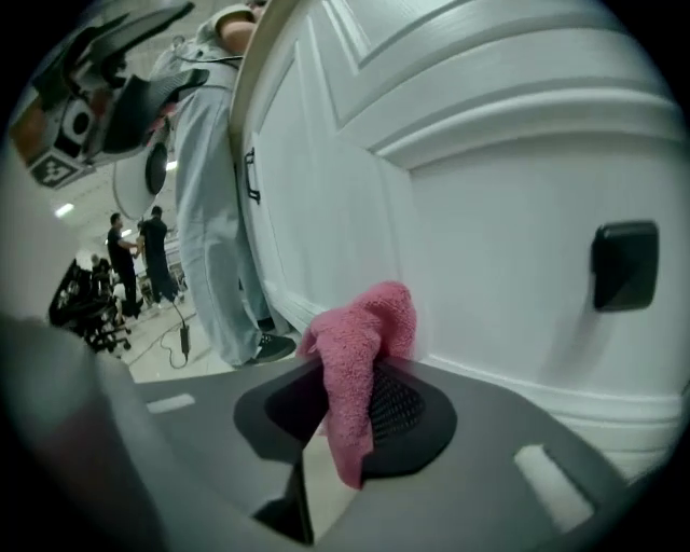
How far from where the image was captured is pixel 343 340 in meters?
0.085

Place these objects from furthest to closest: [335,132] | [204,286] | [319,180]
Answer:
[204,286], [319,180], [335,132]

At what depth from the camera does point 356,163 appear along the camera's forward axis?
0.350 ft

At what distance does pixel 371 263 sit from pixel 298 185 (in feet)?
0.458

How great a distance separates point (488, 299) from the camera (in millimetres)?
71

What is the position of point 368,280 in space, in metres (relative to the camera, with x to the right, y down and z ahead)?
(0.019, 0.006, 0.140)

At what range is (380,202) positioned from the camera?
10.7cm

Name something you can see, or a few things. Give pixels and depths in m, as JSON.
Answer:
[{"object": "pink cloth", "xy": [361, 346], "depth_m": 0.085}]

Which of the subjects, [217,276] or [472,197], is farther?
[217,276]

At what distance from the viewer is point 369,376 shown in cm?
8.8

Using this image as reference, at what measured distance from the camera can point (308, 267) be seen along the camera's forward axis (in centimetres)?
22.5

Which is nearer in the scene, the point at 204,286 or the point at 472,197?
the point at 472,197

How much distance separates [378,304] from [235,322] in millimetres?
510

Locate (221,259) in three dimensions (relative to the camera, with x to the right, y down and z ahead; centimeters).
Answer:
(-36.6, -4.4, 40.6)

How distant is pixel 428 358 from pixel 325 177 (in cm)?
18.8

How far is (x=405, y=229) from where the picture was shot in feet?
0.325

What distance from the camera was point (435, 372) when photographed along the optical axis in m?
0.070

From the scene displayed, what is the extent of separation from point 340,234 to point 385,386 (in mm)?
126
